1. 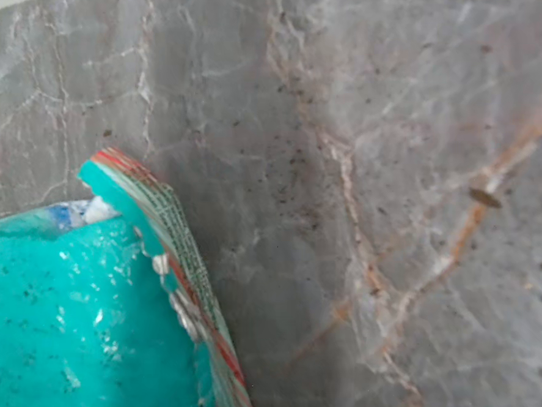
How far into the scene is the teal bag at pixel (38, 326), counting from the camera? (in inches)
That's 3.5 in.
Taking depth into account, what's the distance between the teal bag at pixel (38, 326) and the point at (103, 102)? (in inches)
I get 2.5 in.
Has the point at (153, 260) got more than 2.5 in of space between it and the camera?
yes
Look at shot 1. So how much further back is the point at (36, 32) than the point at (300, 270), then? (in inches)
I'd say 1.1 in.
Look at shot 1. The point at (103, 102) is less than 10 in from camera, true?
yes
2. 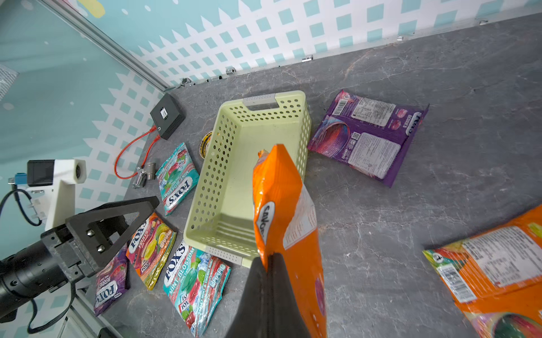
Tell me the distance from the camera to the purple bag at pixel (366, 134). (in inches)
13.2 in from the camera.
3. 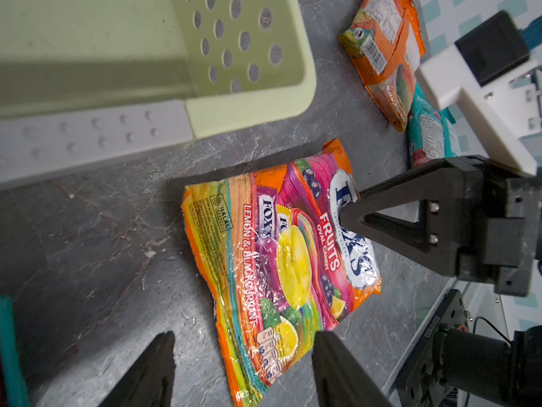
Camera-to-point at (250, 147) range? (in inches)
Estimated at 7.6 in.
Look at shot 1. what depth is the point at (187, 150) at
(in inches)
Roughly 4.3 in from the viewpoint.
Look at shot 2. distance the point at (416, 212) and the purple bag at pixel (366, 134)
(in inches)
Close to 5.4 in.
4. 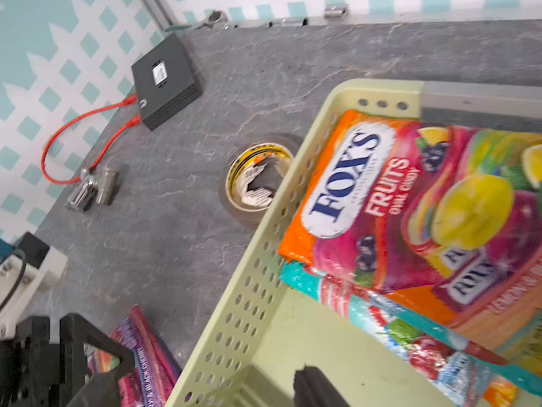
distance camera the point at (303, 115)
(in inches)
Close to 15.9 in.
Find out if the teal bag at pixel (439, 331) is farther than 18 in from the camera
no
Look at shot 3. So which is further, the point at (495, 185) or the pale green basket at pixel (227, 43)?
That would be the point at (495, 185).
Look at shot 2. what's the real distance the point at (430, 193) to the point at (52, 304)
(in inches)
Just about 39.0 in.
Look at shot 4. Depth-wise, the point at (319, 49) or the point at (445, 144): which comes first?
The point at (445, 144) is closer to the camera.
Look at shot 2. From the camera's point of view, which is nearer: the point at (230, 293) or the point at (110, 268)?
Going with the point at (230, 293).
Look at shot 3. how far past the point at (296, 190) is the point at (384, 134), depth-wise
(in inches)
It's 5.5 in deeper.
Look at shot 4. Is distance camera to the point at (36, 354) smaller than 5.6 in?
no
